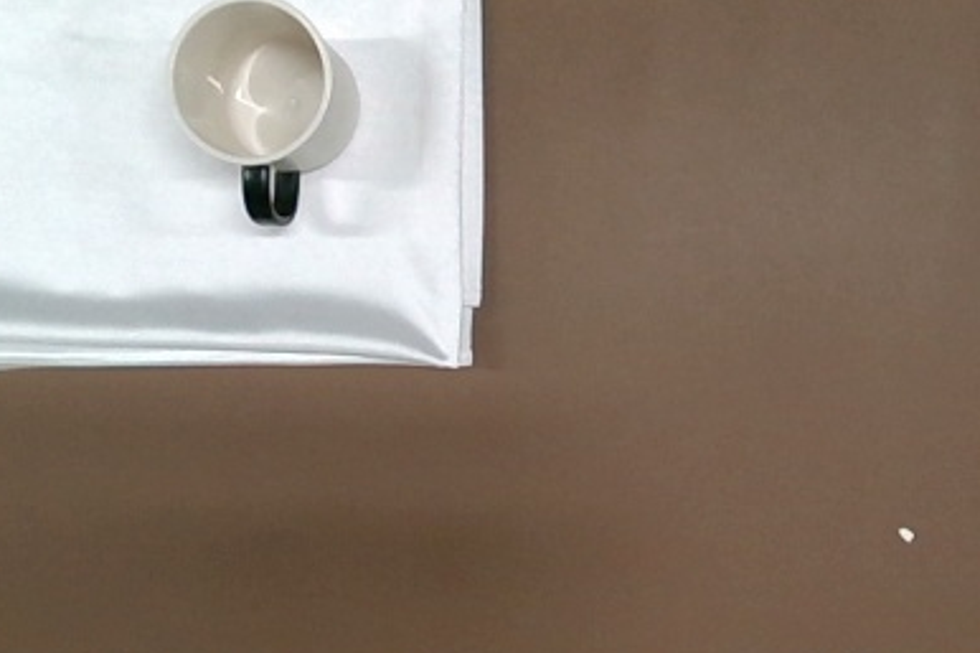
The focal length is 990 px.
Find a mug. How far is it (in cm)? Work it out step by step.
Pixel: (262, 92)
Opposite edges: (199, 10), (318, 168)
Size in the image = √((318 − 199)² + (168 − 10)²) = 198 px
Real size ≈ 11.4 cm
Distance = focal length × real size ÷ size in the image = 990 × 11.4 ÷ 198 = 57.0 cm
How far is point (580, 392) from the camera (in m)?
0.630
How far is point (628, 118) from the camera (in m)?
0.624
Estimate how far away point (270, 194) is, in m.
0.591
